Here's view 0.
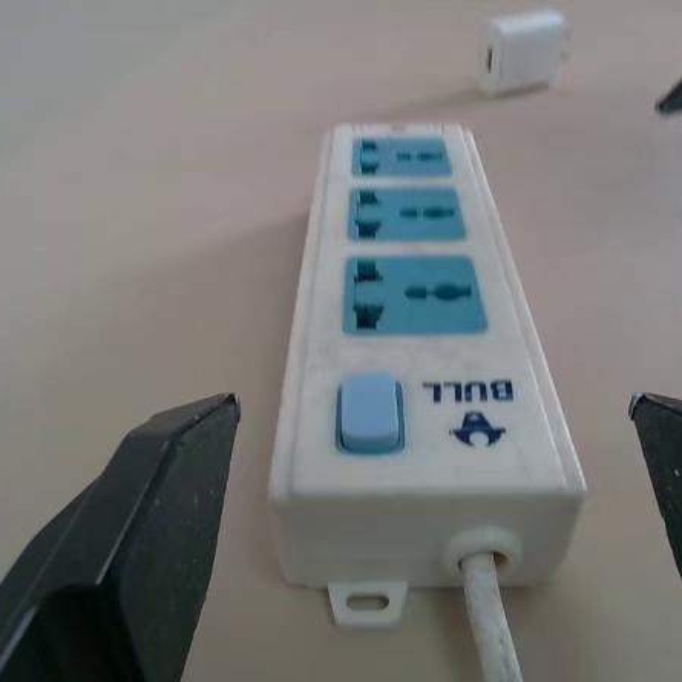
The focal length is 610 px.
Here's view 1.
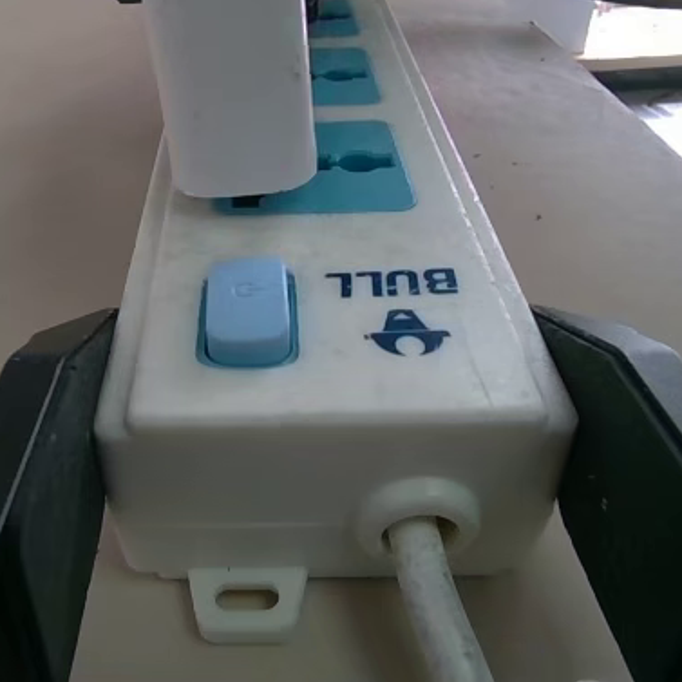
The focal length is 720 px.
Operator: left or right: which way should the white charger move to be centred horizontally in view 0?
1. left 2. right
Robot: 1.
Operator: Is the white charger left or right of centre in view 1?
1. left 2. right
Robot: 1.
